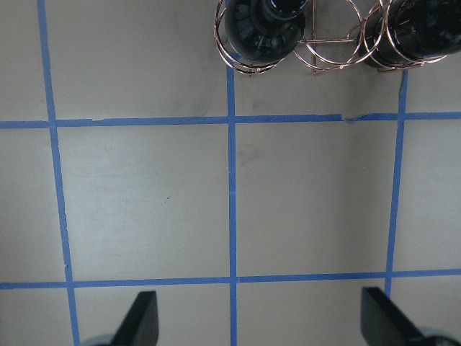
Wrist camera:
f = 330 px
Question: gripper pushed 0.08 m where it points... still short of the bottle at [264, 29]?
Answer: yes

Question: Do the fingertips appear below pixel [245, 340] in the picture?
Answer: no

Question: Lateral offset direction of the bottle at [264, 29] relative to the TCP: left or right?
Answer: right

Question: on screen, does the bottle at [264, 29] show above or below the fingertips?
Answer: above

